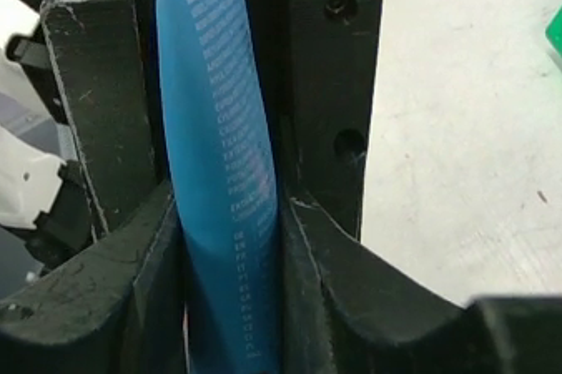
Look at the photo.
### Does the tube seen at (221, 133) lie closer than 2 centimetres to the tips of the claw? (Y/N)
N

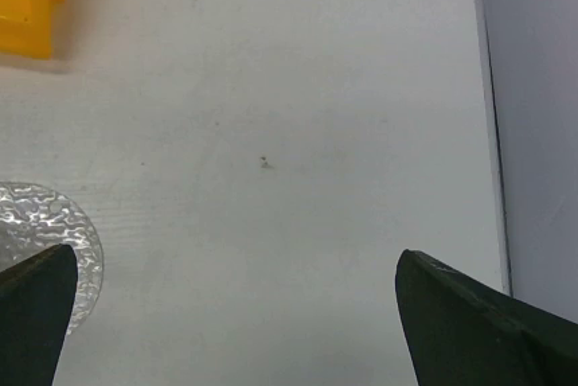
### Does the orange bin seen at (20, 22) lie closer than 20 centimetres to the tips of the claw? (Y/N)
N

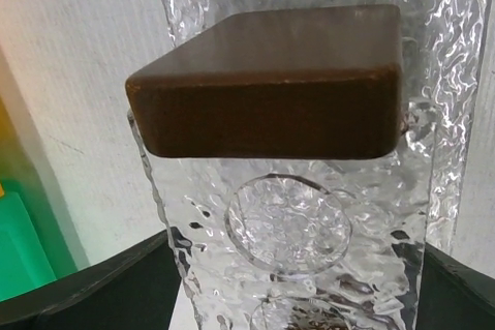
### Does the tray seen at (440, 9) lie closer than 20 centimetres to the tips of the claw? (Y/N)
Y

